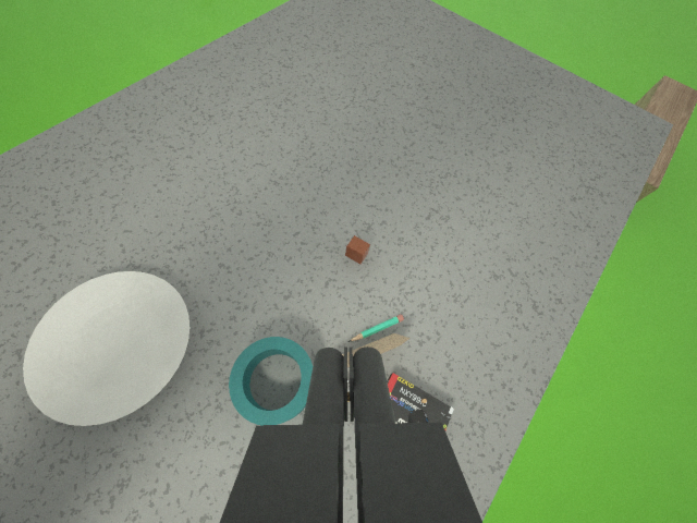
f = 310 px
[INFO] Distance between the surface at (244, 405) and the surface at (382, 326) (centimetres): 22
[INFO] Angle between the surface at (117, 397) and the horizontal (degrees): 22
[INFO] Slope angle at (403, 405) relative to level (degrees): 0
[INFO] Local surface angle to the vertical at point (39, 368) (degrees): 66
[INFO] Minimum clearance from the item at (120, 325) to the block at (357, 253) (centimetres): 26
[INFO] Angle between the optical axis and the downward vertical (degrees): 25
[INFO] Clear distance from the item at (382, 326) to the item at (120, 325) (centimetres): 23
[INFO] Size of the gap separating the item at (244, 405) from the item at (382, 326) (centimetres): 6
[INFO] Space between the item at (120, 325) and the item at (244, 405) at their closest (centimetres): 8
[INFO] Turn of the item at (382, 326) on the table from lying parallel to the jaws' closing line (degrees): 24
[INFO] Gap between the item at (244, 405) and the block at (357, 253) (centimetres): 17
